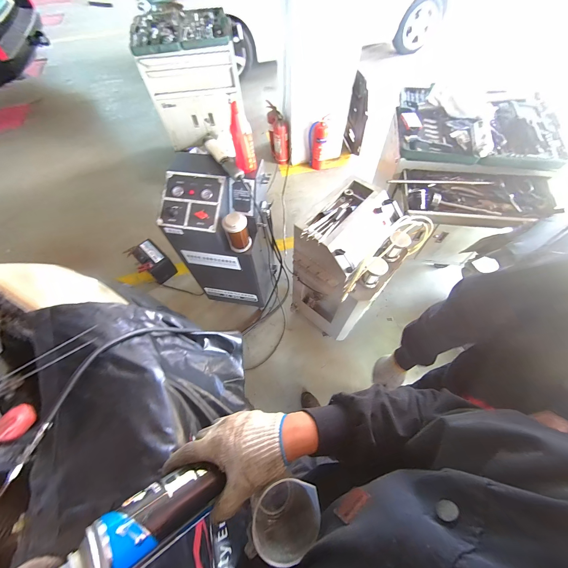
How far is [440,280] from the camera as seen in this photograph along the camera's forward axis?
1.982m

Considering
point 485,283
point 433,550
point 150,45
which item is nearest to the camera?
point 433,550

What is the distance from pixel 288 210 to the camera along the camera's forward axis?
2216 mm

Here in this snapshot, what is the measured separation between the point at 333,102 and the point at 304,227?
175.2cm

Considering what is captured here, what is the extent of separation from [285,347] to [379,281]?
84.3 cm

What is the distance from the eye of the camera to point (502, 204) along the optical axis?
1.114 meters

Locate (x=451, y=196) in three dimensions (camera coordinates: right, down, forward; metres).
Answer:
(0.814, -0.425, 1.211)

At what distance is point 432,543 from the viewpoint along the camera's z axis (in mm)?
185

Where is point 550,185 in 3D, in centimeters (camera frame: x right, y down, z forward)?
(113.8, -42.2, 106.6)

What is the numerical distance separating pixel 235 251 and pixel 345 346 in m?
1.030

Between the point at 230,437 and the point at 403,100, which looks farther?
the point at 403,100

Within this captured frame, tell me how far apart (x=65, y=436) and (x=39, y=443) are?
59 mm

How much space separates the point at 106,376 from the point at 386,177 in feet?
5.958

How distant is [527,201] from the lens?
3.733ft

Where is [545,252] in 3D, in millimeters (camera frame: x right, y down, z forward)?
(907, -110, 864)

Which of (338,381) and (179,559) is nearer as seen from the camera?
(179,559)

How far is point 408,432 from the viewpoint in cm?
33.5

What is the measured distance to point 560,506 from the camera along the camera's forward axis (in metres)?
0.171

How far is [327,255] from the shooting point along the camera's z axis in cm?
98.7

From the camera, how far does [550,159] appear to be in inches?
41.81

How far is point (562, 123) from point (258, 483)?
7.081 ft

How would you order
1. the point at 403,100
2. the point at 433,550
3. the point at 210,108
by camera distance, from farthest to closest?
the point at 210,108
the point at 403,100
the point at 433,550

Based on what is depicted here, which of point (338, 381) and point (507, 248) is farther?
point (338, 381)
